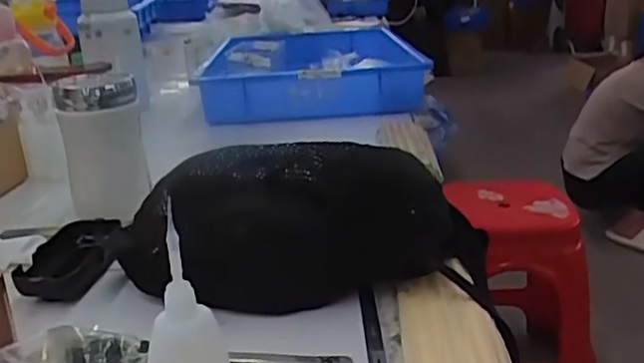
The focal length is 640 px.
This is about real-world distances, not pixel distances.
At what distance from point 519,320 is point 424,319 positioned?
1.409m

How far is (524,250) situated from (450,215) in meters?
0.941

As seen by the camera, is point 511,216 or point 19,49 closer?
point 19,49

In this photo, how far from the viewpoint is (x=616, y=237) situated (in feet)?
7.364

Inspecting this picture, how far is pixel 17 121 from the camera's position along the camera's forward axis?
2.440 feet

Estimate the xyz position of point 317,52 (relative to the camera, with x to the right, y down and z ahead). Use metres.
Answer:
(-0.010, -0.276, 1.375)

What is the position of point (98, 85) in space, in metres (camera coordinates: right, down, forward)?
(-0.204, -0.088, 0.587)

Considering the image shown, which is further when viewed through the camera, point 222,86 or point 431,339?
point 222,86

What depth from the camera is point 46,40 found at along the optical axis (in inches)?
50.45

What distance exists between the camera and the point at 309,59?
1.336 m

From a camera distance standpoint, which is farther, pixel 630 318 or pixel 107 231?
pixel 630 318

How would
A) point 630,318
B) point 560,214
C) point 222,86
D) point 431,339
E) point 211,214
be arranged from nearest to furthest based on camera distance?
point 431,339, point 211,214, point 222,86, point 560,214, point 630,318

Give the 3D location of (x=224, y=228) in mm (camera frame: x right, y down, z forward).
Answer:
(-68, 33, 450)

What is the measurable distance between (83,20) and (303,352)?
2.638 ft

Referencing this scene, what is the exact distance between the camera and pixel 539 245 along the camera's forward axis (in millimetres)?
1372

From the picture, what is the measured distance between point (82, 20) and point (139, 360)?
778mm

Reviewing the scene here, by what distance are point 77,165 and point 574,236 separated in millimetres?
1090

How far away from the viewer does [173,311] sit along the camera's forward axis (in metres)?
0.342

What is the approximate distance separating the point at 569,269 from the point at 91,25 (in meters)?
1.088

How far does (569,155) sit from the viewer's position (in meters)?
2.261

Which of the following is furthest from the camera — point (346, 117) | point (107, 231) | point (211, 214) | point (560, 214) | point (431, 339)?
point (560, 214)

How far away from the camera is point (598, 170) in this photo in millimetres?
2246

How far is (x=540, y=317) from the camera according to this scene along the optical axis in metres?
1.760
